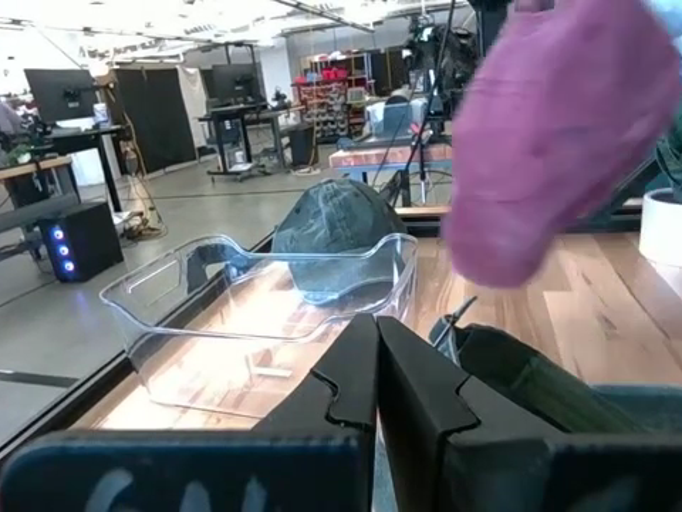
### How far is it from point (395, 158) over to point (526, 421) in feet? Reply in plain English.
From point (395, 158) to point (526, 421) it is 6.3 feet.

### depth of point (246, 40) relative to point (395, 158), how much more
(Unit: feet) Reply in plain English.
The difference in camera distance, point (246, 40) minus point (395, 158), is 8.9 feet.

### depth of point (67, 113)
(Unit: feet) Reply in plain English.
Looking through the camera, point (67, 113) is about 10.9 feet away.

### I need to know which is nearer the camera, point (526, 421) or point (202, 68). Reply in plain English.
Looking at point (526, 421) and point (202, 68), the camera sits closer to point (526, 421).

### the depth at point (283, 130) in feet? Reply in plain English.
The distance between the lens and point (283, 130) is 15.8 feet.

